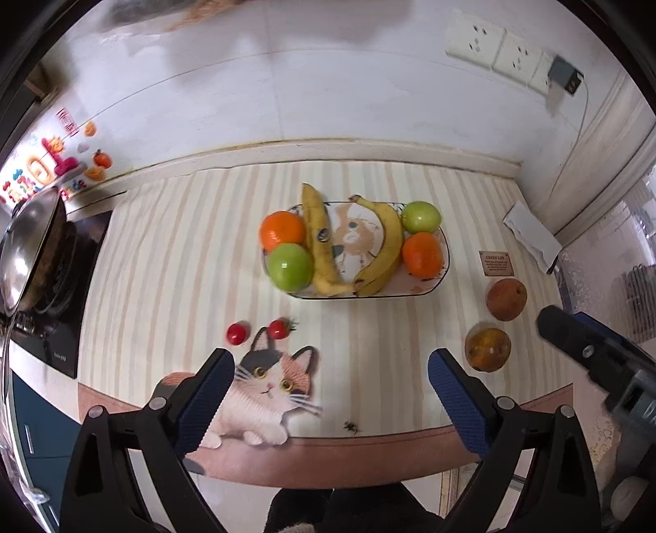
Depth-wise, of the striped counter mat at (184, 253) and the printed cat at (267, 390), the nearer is the printed cat.
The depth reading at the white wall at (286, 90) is 13 inches.
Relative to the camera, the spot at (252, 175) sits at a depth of 17 inches.
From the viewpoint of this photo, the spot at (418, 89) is 12 inches away.
